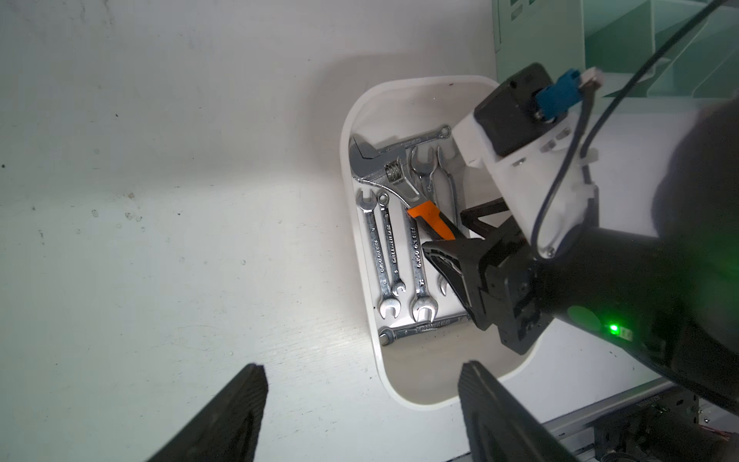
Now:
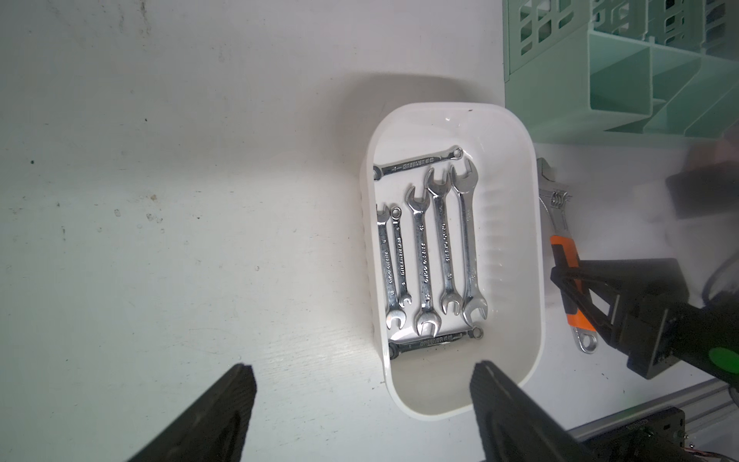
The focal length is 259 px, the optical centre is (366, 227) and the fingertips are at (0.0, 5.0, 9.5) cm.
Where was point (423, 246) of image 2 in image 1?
[413, 230]
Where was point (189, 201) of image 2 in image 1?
[167, 197]
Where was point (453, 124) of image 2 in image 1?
[437, 101]
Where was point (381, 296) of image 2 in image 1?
[370, 287]
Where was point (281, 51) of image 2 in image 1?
[252, 35]
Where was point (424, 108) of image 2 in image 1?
[400, 86]
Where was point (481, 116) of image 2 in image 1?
[464, 90]
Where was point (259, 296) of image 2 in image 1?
[247, 290]
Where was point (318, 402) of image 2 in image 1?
[315, 394]
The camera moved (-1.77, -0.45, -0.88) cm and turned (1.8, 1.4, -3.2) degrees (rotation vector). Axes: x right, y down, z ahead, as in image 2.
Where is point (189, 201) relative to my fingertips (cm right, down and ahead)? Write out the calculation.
Match in image 1: (167, 197)
Lens distortion: small
With the camera's turn undone = (167, 197) rotated by (-1.8, -1.4, 3.2) degrees = (159, 193)
Shift in x = 159 - 189 = -30 px
Pixels from centre = 159 - 366 = -207 px
Depth = (focal length * move right - pixels from centre * move ahead) / shift = (259 * (-1.77) - (-207) * (-0.88)) / (-30) = (-458.43 - 182.16) / (-30) = -640.59 / (-30) = 21.4 cm
Right of the camera = (x - centre x) * depth / focal length = (189 - 366) * 21.4 / 259 = -14.6 cm
Down from the camera = (y - centre y) * depth / focal length = (201 - 227) * 21.4 / 259 = -2.1 cm
Offset = (right, down, depth) - fingertips = (-14.6, -2.1, 21.4) - (0.0, 5.0, 9.5) = (-14.6, -7.1, 11.9) cm
If I closed now, would that point be between the fingertips? no
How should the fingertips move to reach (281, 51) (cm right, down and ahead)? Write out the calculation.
Match in image 1: (252, 35)
Lens distortion: small
With the camera's turn undone = (252, 35) rotated by (-1.8, -1.4, 3.2) degrees = (258, 39)
Shift in x = 258 - 281 = -23 px
Pixels from centre = 258 - 366 = -108 px
Depth = (focal length * move right - pixels from centre * move ahead) / shift = (259 * (-1.77) - (-108) * (-0.88)) / (-23) = (-458.43 - 95.04) / (-23) = -553.47 / (-23) = 24.1 cm
Right of the camera ~ -7.9 cm
Down from the camera ~ -15.5 cm
Offset = (right, down, depth) - fingertips = (-7.9, -15.5, 24.1) - (0.0, 5.0, 9.5) = (-7.9, -20.5, 14.6) cm
If I closed now, would that point be between the fingertips? no
